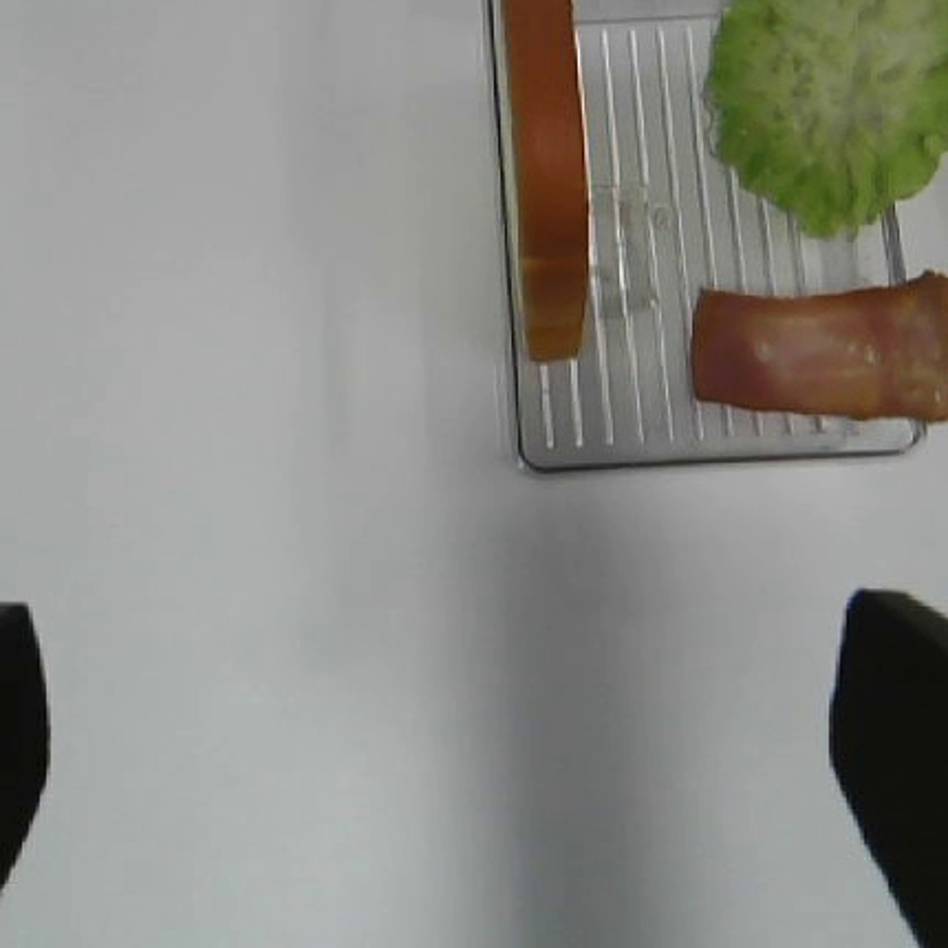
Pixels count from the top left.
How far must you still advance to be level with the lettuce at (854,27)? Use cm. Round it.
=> 29 cm
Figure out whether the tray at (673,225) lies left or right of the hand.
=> right
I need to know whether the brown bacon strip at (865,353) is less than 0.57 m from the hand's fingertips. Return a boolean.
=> true
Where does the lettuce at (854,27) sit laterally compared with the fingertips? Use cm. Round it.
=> 15 cm to the right
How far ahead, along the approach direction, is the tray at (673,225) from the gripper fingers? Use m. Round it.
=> 0.31 m
